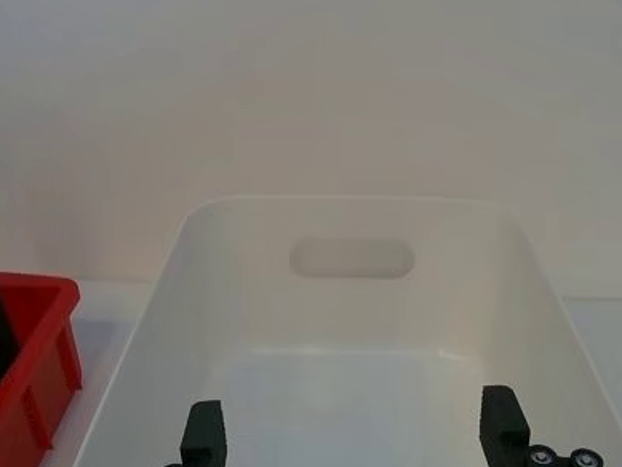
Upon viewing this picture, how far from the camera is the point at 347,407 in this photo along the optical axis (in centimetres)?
38.3

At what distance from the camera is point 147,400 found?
0.953 ft

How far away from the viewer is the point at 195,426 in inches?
6.13

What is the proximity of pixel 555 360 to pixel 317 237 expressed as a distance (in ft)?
0.522

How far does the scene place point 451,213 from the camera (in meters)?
0.371

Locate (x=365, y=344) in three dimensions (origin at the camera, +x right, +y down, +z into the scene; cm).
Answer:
(3.6, 7.4, 41.9)

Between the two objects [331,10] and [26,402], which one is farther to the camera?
[331,10]

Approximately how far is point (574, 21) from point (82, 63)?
1.026ft

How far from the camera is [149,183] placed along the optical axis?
1.502 feet

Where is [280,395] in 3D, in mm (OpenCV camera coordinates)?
(-18, 100, 392)

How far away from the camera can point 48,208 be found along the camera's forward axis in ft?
1.563

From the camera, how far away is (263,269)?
397 millimetres

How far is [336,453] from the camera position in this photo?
0.356 m

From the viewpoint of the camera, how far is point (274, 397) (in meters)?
0.390

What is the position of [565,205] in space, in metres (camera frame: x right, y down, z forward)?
(0.181, -0.020, 0.440)

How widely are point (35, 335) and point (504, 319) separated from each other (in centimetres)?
26.1

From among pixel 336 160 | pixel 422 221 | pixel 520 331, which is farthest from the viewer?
pixel 336 160

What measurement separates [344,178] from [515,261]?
142 mm

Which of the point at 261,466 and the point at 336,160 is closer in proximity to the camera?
the point at 261,466

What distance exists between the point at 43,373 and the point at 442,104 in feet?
0.953

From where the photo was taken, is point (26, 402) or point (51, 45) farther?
point (51, 45)

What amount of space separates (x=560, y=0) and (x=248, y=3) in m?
0.189

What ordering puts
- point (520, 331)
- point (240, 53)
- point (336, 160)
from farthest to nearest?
1. point (336, 160)
2. point (240, 53)
3. point (520, 331)
